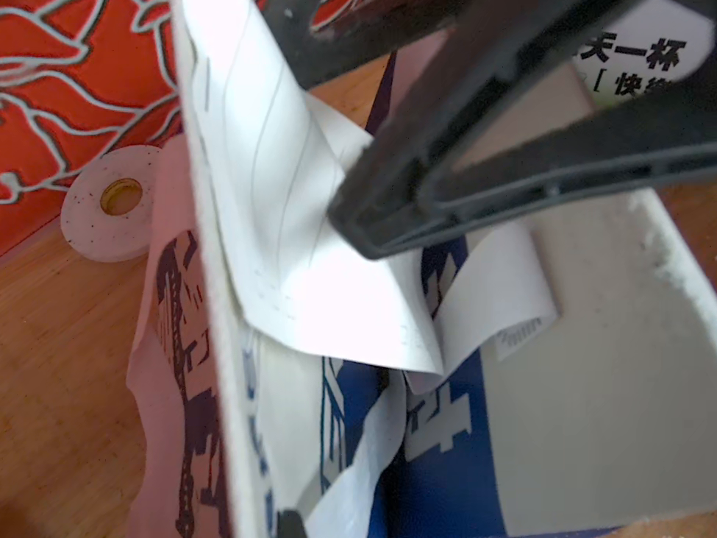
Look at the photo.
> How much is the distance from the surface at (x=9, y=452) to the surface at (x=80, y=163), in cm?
I'd say 25.4 centimetres.
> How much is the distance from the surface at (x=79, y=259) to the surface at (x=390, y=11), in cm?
I'd say 39.6 centimetres.
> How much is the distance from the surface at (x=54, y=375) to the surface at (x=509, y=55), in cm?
I'd say 40.8 centimetres.
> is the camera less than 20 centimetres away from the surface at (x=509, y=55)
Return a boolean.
true
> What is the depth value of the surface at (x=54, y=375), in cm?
Approximately 36.0 centimetres.
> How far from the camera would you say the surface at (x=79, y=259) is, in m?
Roughly 0.411 metres.
